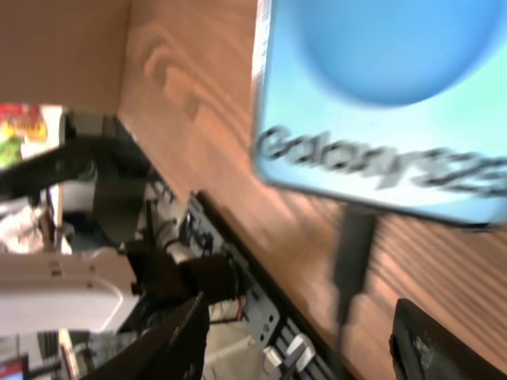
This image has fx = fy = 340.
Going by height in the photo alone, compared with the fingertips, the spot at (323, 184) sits higher.
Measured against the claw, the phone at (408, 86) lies right.
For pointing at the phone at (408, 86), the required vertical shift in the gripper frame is up.
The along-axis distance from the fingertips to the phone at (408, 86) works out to 9 millimetres.
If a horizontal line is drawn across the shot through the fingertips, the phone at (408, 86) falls above it.
